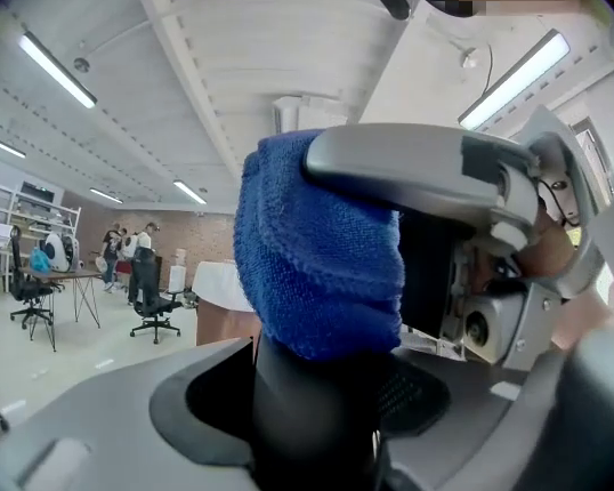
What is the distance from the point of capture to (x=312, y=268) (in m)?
0.070

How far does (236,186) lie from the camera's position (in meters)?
3.636

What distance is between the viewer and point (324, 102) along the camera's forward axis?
144.7 cm

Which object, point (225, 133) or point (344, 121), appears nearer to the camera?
point (344, 121)

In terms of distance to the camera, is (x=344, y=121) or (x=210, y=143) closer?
(x=344, y=121)

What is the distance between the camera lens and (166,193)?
3773mm

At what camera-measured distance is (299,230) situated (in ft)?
0.243

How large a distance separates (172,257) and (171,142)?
3.013 metres

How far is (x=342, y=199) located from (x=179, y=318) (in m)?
3.347

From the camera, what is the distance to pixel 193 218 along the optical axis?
4122 mm

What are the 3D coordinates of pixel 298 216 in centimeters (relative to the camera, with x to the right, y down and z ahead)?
(-0.4, -1.3, 7.5)

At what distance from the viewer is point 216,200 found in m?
4.245

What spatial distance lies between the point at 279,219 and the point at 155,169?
405.4 cm

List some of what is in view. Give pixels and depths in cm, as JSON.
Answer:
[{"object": "cloth", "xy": [317, 257], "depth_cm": 7.2}]

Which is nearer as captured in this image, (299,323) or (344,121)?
(299,323)

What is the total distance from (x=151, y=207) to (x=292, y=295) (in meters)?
6.034

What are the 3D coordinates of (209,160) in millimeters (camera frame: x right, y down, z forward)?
(-1718, -1546, 2665)

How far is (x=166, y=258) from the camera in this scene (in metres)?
3.818
